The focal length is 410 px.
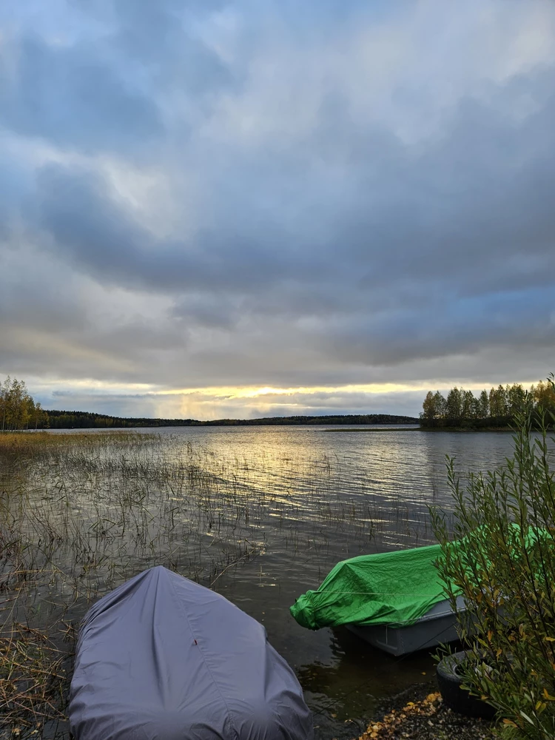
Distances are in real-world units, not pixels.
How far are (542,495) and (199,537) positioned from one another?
12.4m

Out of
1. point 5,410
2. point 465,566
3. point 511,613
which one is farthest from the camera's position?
point 5,410

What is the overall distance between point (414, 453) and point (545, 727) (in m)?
42.4

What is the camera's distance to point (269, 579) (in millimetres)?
10352

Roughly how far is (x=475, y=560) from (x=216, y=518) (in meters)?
13.7

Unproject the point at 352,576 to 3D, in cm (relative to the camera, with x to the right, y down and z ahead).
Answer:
(130, 357, 714)

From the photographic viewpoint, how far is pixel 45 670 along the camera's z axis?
5.66 metres

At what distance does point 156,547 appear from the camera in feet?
40.4

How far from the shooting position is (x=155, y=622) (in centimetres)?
521

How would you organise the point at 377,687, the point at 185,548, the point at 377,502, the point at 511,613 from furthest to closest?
the point at 377,502 → the point at 185,548 → the point at 377,687 → the point at 511,613

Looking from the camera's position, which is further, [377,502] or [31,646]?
[377,502]

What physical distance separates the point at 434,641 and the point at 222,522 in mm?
9667

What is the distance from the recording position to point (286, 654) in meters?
7.19

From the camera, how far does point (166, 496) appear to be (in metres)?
19.1

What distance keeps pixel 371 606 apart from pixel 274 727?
3.41 meters

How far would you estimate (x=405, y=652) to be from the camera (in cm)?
668

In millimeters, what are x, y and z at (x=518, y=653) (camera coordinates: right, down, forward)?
(1574, 1850, 2705)

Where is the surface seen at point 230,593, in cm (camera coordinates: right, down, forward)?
(-108, 513, 952)

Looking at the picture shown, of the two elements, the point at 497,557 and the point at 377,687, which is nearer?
the point at 497,557

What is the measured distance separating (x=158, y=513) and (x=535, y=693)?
15.4m

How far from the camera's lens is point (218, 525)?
14.8m

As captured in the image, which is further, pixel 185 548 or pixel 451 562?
pixel 185 548

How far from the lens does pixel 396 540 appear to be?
13344 millimetres
